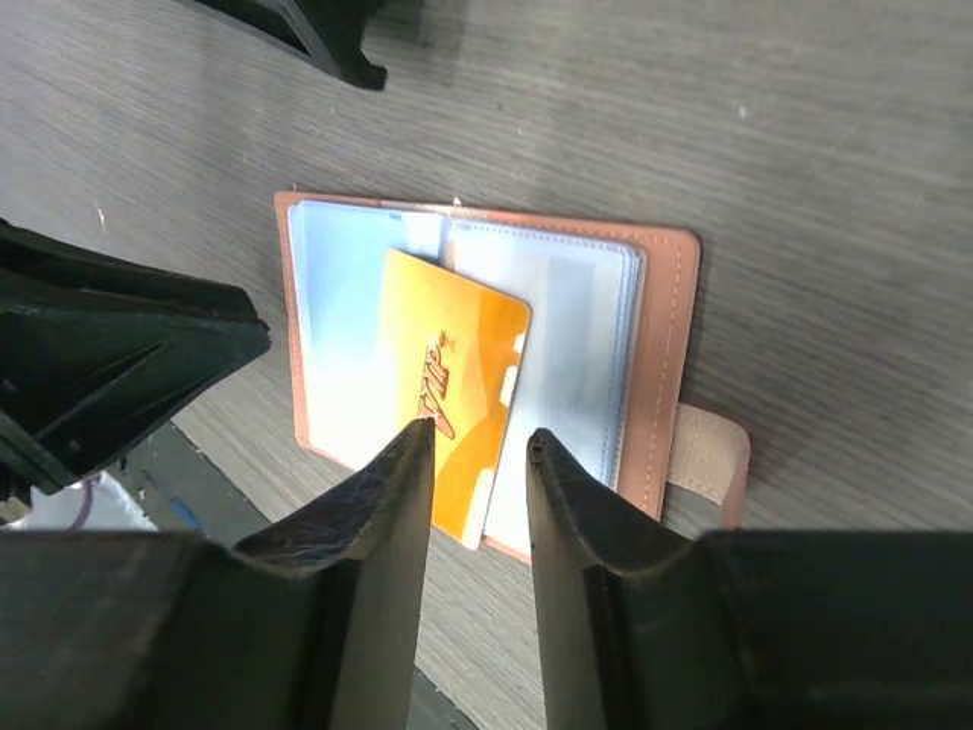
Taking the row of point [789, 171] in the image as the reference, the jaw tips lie below it.
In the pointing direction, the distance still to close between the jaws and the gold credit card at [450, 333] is 3.6 centimetres.
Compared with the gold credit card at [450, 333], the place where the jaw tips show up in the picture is lower.
